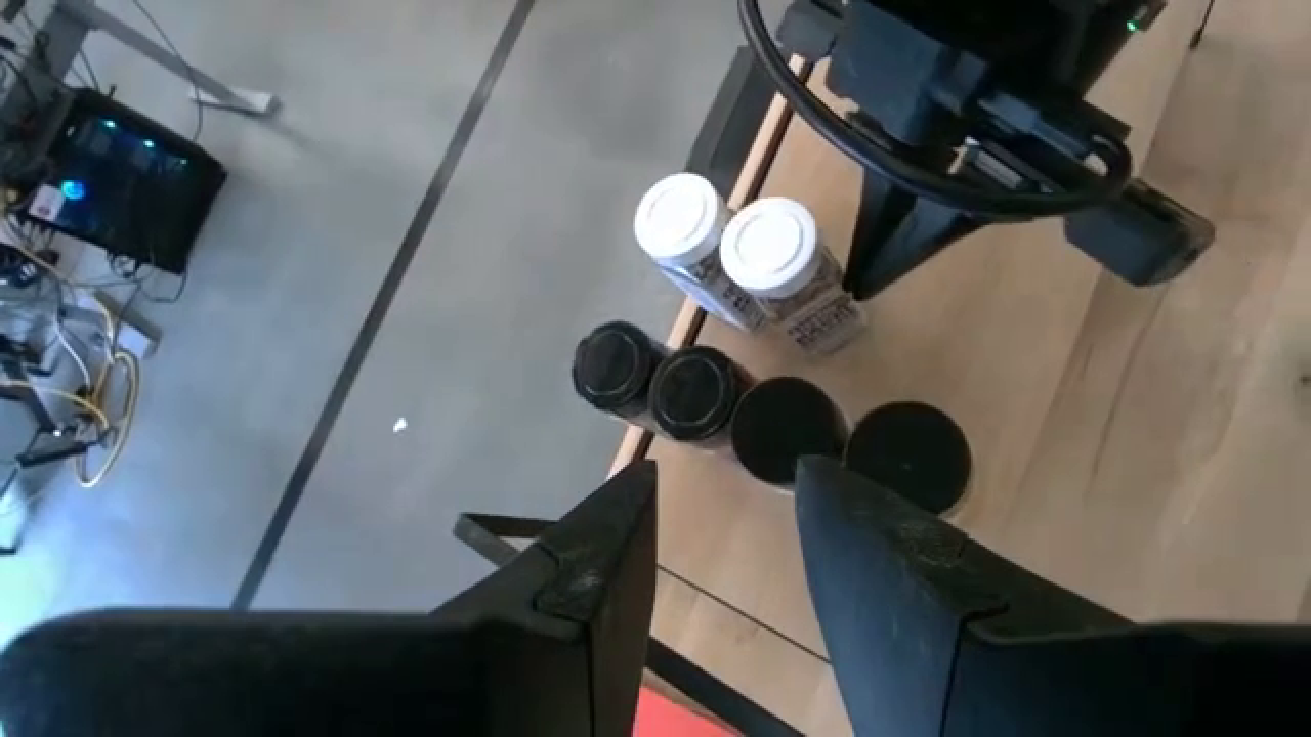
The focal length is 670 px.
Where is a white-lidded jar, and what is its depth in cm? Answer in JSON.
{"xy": [781, 265], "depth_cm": 28.7}
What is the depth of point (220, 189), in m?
2.508
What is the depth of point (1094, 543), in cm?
33.4
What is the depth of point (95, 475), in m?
2.351
